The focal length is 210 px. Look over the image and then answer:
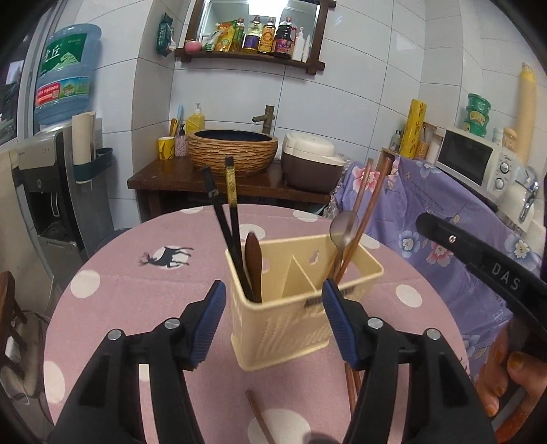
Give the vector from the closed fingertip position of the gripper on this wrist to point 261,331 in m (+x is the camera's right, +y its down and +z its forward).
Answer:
(-0.010, 0.050, 0.028)

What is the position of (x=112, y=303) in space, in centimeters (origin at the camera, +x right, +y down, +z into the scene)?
(-25.7, 11.9, 24.5)

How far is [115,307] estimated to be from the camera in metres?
0.242

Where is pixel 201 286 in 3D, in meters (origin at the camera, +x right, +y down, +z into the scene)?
(-0.120, 0.094, 0.323)

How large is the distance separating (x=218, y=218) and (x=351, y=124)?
1186 millimetres

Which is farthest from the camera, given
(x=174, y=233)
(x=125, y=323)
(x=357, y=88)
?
(x=357, y=88)

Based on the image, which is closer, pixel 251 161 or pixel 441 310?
pixel 441 310

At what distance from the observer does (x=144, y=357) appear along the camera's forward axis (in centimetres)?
6.1

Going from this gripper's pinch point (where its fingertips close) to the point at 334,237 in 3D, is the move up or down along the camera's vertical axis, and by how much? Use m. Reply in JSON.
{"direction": "up", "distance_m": 0.026}

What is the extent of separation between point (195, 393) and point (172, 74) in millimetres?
1250

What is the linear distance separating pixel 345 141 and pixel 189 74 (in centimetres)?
95.6

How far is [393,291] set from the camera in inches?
14.68

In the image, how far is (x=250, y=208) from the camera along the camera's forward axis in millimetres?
574

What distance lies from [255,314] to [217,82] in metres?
1.125

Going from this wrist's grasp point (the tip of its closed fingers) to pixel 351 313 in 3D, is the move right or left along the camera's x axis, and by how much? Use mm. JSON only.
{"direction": "right", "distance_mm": 36}

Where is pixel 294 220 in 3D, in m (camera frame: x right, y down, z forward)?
(0.055, -0.024, 0.559)

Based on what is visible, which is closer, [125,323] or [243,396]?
[243,396]

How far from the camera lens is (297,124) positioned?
1.036 m

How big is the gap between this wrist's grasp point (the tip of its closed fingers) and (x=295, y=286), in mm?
91

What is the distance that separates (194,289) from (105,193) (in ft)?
2.516

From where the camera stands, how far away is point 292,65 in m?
0.835

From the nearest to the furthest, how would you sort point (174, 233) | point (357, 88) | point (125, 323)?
point (125, 323) → point (174, 233) → point (357, 88)

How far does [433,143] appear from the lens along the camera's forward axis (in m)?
0.814

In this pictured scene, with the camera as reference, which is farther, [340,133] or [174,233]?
[340,133]

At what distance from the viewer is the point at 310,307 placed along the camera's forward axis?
0.162 meters

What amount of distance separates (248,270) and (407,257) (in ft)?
2.945

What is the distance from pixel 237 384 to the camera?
0.200 metres
